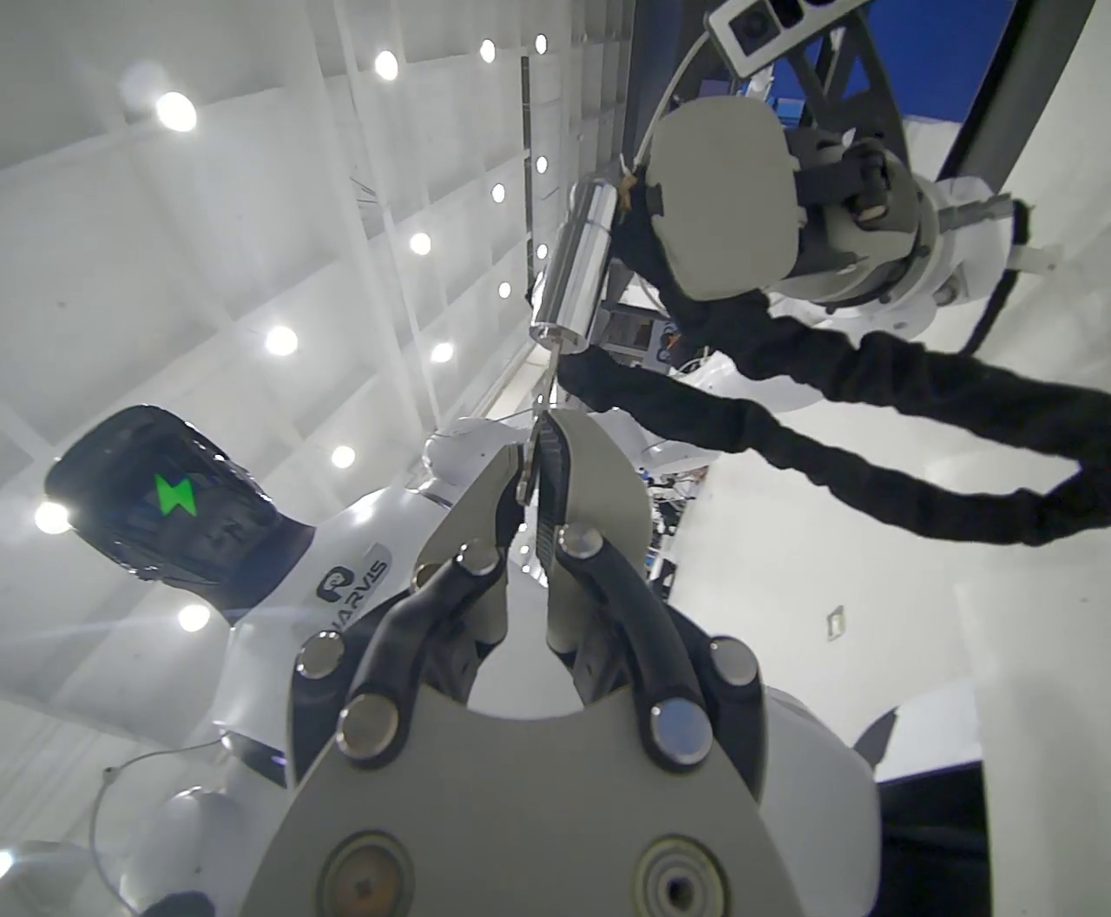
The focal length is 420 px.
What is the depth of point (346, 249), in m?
3.371
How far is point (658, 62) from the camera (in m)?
0.787
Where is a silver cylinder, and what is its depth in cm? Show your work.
Pixel: (571, 259)
Edges: (552, 257), (605, 270)
Span in the image = √((605 − 552)² + (270 − 257)²) = 55 px
True span ≈ 1.6 cm
Depth = focal length × true span / span in the image = 420 × 1.6 / 55 = 12.2 cm
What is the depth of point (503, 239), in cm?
547.1
